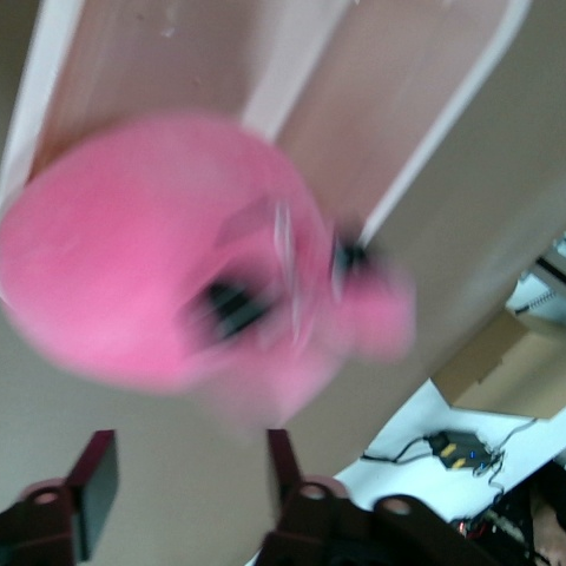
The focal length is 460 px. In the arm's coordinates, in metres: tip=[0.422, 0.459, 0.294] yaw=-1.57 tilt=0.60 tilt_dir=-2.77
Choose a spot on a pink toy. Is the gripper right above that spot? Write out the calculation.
Pink toy: pixel (164, 254)
Going straight down, the gripper lands at: (150, 278)
Gap right in the image ≈ 0.010 m
Gap up in the image ≈ 0.011 m
Image right, in the arm's axes = (cos(yaw), sin(yaw)) = (cos(-1.57), sin(-1.57)) = (0.001, -1.000)
Image up, in the arm's axes = (-sin(yaw), cos(yaw)) = (1.000, 0.001)
Move = gap right * image right + gap up * image up = 0.010 * (0.001, -1.000) + 0.011 * (1.000, 0.001) = (0.011, -0.010) m
New position = tip + move = (0.422, 0.459) + (0.011, -0.010) = (0.433, 0.449) m
Distance to move = sqrt(0.011^2 + (-0.010)^2) = 0.015 m
Lined up (within 0.02 m)? 0.015 < 0.02, so yes
